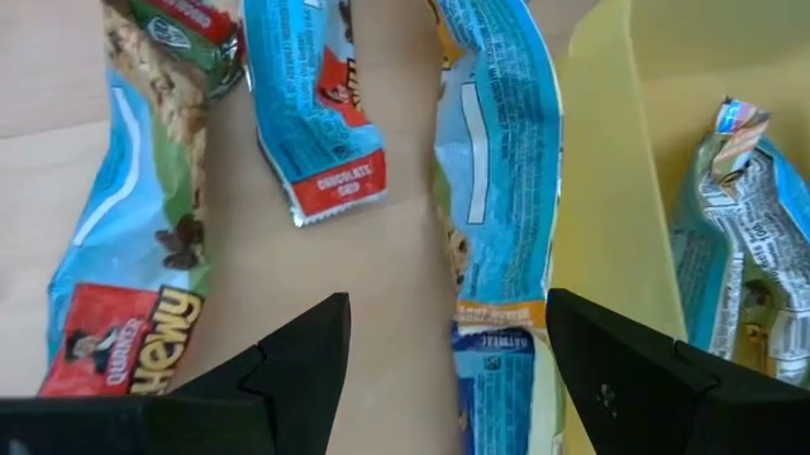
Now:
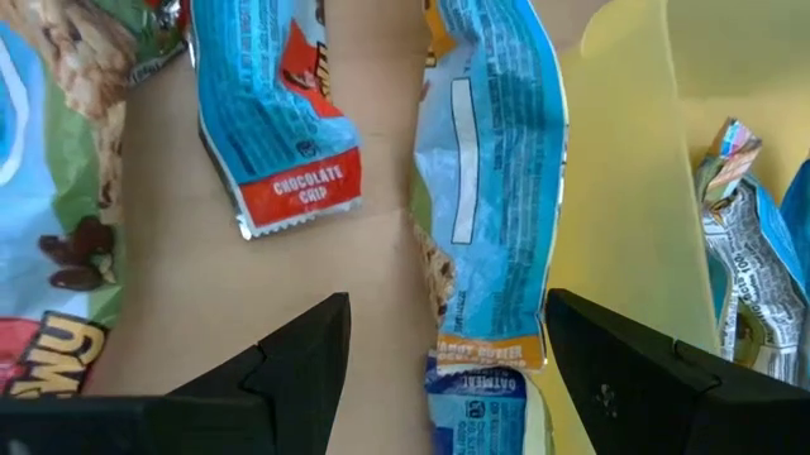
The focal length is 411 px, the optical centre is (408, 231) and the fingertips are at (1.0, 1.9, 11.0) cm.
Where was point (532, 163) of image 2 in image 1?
[533, 152]
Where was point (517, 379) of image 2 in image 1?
[527, 338]
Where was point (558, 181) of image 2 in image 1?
[557, 166]
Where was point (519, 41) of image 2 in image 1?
[516, 47]
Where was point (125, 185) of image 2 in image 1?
[208, 189]
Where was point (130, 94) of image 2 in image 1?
[205, 115]
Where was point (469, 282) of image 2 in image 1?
[482, 256]
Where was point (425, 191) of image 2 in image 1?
[445, 179]
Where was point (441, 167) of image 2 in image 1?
[457, 158]
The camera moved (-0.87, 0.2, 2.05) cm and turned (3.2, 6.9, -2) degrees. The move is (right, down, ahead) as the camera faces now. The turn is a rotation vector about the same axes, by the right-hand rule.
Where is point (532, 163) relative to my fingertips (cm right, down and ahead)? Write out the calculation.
In image 1: (533, 152)
Lens distortion: small
Without the rotation = (533, 152) rotated by (-3.2, -6.9, 2) degrees = (482, 181)
Shift in x = 482 - 532 = -50 px
Pixels from centre = 482 - 408 = 74 px
Depth = (focal length × move right - pixels from centre × move ahead) / shift = (411 × (-0.87) - 74 × 2.05) / (-50) = (-357.57 - 151.7) / (-50) = -509.27 / (-50) = 10.2 cm
Right of the camera = (x - centre x) × depth / focal length = (532 - 408) × 10.2 / 411 = 3.1 cm
Down from the camera = (y - centre y) × depth / focal length = (163 - 231) × 10.2 / 411 = -1.7 cm
From the fingertips = (right, down, depth) - fingertips = (3.1, -1.7, 10.2) - (1.0, 1.9, 11.0) = (2.1, -3.6, -0.8) cm
Between the fingers? no
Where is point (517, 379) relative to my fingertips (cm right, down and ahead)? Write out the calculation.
In image 1: (527, 338)
Lens distortion: small
Without the rotation = (527, 338) rotated by (-3.2, -6.9, 2) degrees = (472, 363)
Shift in x = 472 - 517 = -45 px
Pixels from centre = 472 - 408 = 64 px
Depth = (focal length × move right - pixels from centre × move ahead) / shift = (411 × (-0.87) - 64 × 2.05) / (-45) = (-357.57 - 131.2) / (-45) = -488.77 / (-45) = 10.9 cm
Right of the camera = (x - centre x) × depth / focal length = (517 - 408) × 10.9 / 411 = 2.9 cm
Down from the camera = (y - centre y) × depth / focal length = (379 - 231) × 10.9 / 411 = 3.9 cm
From the fingertips = (right, down, depth) - fingertips = (2.9, 3.9, 10.9) - (1.0, 1.9, 11.0) = (1.9, 2.0, -0.1) cm
Between the fingers? no
